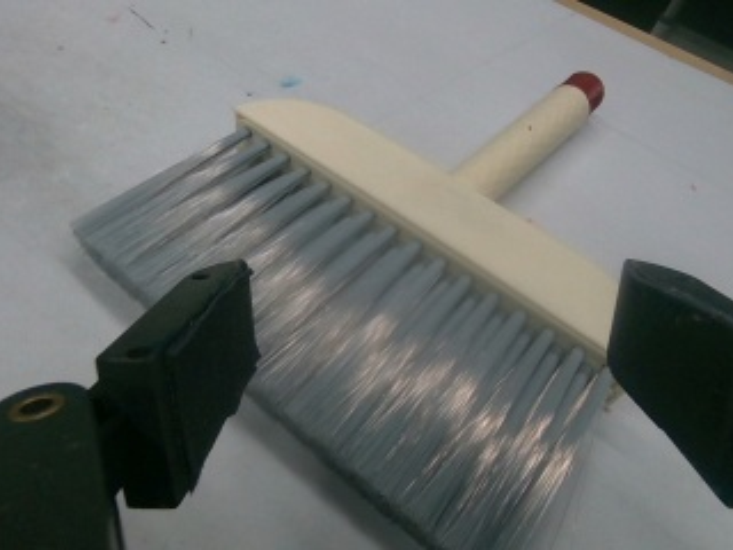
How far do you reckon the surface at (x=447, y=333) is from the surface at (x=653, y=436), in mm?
74 millimetres
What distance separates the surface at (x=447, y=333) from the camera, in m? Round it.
0.15 metres
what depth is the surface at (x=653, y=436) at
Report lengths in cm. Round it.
15 centimetres
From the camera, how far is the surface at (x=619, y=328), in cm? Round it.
9 centimetres
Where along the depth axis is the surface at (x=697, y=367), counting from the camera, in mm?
73 millimetres
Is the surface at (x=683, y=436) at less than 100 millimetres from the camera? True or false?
true
